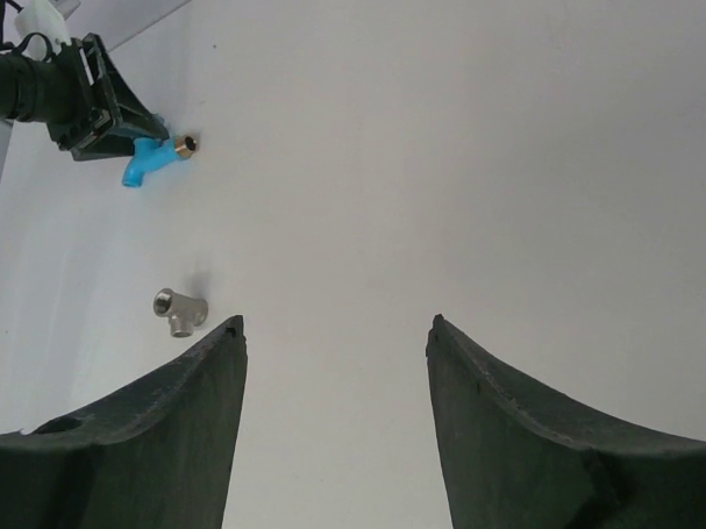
point (396, 524) z distance from camera: 324 millimeters
distance camera to point (649, 261): 296 millimeters
range delta point (236, 154) minus point (632, 319): 217 millimeters
estimated depth of point (651, 52): 330 millimeters
